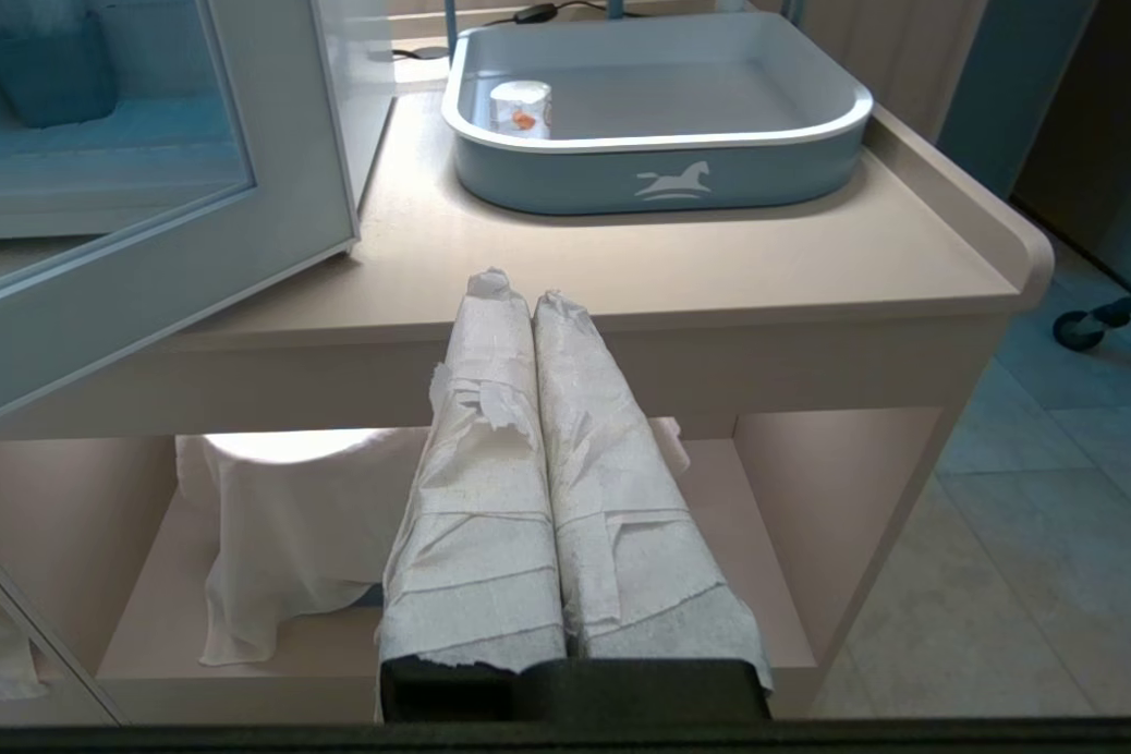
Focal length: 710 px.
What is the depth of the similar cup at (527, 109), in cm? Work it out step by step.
Physical span ≈ 4.7 cm
Opposite edges: (491, 109), (549, 109)
Apparent span = 549 − 491 = 58 px
Distance from the camera = focal length × physical span ÷ apparent span = 710 × 4.7 ÷ 58 = 57.5 cm
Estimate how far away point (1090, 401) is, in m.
1.524
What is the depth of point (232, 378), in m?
0.493
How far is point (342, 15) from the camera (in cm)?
51.7
